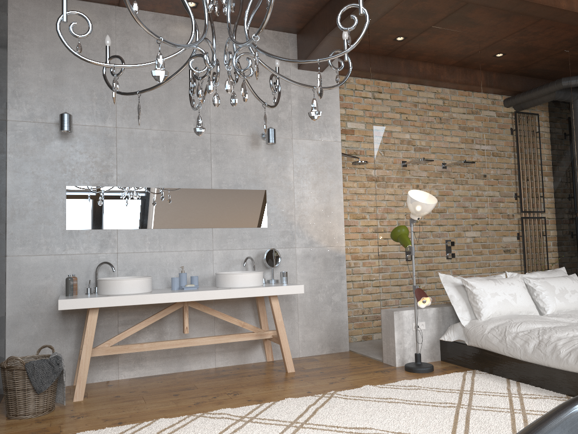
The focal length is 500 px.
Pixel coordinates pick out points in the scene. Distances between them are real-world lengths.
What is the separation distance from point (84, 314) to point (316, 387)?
207 centimetres

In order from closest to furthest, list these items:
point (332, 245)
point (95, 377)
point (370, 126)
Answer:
point (95, 377), point (332, 245), point (370, 126)

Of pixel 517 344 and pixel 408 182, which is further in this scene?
pixel 408 182

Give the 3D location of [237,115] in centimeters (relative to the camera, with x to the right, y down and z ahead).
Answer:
(-51, -101, 498)

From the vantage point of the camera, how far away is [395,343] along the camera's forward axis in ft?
14.8

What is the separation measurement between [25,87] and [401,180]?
350 cm

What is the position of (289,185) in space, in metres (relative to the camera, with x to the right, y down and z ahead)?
(0.01, -0.33, 5.15)

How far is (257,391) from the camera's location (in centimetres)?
387

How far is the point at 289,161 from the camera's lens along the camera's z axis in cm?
517

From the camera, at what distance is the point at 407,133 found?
16.4 ft

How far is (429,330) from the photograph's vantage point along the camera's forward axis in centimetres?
468

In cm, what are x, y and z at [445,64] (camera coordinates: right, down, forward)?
(165, -160, 526)

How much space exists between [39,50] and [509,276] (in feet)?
16.2

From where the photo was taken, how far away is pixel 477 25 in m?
5.24

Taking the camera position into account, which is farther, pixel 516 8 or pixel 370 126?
pixel 370 126

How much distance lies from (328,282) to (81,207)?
98.9 inches

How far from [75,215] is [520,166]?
463 cm

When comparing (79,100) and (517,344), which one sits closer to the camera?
(517,344)

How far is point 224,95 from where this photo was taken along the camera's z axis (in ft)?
16.2

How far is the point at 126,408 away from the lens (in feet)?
11.6

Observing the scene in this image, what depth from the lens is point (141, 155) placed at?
4585 mm

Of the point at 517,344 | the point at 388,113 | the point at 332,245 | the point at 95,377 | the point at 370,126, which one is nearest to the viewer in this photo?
the point at 517,344

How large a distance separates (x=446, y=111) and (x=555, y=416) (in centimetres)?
418
